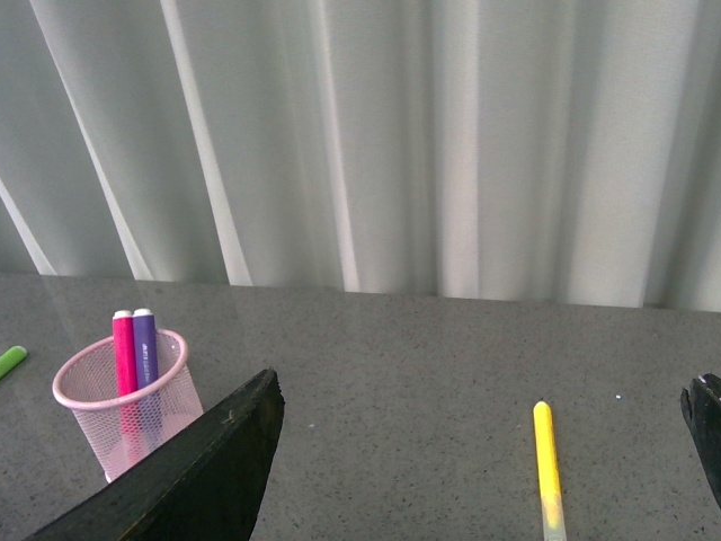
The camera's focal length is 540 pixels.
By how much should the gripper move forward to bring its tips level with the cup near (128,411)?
About 178 millimeters.

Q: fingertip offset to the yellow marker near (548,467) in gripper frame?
74 millimeters right, then 259 millimeters down, then 198 millimeters forward.

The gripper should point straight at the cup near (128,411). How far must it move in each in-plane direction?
215 millimeters left, then 187 millimeters down.

